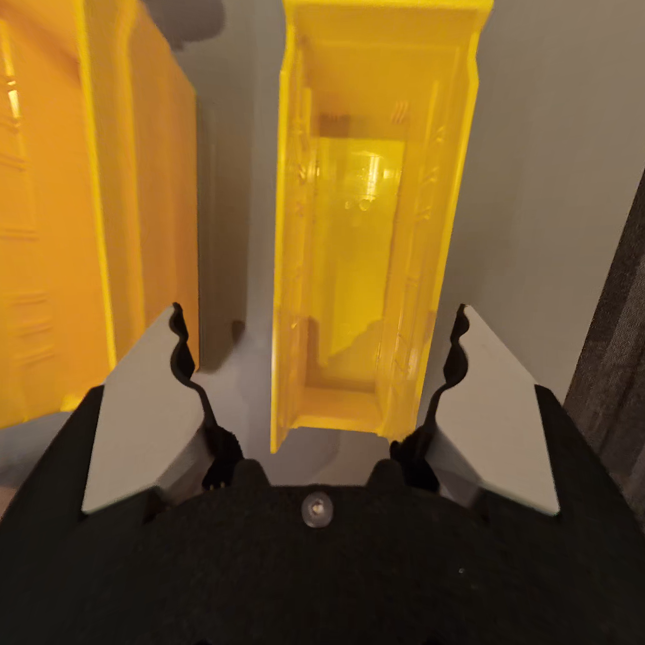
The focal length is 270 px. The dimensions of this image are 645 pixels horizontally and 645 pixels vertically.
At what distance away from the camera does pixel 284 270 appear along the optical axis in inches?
6.87

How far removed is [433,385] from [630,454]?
50.64 inches

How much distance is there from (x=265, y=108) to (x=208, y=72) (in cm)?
5.6

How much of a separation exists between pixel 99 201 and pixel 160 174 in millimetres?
61

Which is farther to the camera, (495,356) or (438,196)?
(438,196)

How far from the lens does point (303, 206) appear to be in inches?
8.18

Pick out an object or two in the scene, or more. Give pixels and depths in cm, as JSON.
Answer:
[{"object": "narrow yellow bin", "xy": [366, 226], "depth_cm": 25.7}]

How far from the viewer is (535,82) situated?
22.5 centimetres

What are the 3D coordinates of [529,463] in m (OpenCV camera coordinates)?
(0.046, 0.031, 0.060)

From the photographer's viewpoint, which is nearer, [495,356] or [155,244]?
[495,356]

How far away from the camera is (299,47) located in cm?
15.9

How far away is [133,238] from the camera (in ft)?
0.545

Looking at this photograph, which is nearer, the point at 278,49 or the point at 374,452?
the point at 278,49

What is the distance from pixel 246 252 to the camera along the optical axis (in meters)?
0.272

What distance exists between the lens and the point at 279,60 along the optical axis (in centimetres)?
23.0

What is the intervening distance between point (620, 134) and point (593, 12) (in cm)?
9.4

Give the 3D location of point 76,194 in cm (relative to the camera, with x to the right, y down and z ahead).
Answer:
(-19.9, -10.4, 21.9)

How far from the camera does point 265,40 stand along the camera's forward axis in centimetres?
22.7
